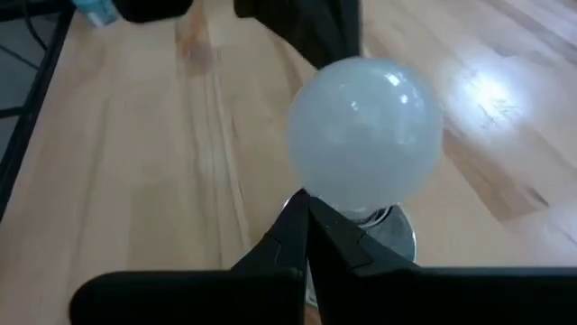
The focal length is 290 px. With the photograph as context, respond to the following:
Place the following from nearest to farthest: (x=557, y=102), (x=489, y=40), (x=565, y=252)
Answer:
(x=565, y=252) < (x=557, y=102) < (x=489, y=40)

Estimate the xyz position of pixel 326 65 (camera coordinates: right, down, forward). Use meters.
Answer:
(0.018, -0.044, 0.134)

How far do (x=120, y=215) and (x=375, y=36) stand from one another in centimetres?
34.6

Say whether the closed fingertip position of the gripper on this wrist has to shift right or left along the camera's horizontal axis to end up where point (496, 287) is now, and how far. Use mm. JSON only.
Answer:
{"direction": "right", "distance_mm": 16}

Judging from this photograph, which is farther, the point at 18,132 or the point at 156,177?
the point at 18,132

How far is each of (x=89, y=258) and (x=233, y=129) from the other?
15.8 centimetres

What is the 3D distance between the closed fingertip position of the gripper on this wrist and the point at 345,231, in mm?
33

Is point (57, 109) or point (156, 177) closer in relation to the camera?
point (156, 177)

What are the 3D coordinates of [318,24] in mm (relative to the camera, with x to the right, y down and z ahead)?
(14, -59, 128)

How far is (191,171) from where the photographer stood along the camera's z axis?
0.263m

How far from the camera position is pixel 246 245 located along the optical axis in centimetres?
22.0

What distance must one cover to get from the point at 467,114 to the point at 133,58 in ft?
1.281

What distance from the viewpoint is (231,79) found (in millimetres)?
334

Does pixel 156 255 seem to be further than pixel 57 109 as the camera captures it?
No

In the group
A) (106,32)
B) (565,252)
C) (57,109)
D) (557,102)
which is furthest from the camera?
(106,32)

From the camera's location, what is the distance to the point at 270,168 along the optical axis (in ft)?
0.851

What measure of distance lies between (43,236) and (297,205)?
24.5 cm

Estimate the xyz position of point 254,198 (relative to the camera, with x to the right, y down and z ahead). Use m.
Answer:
(-0.027, 0.031, 0.243)

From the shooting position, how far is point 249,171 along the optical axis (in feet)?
0.851

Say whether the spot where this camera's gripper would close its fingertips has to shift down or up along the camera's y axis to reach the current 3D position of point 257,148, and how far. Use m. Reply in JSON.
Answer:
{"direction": "up", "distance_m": 0.030}

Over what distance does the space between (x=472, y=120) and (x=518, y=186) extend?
7.4 cm

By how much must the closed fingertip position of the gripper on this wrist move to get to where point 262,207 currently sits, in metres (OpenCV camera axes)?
(-0.030, 0.019, 0.129)

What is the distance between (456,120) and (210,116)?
24.3cm

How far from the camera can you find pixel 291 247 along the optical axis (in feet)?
0.222

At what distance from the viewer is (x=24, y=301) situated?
8.05 inches

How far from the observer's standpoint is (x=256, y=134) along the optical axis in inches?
11.19

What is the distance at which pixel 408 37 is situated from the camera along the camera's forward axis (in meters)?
0.364
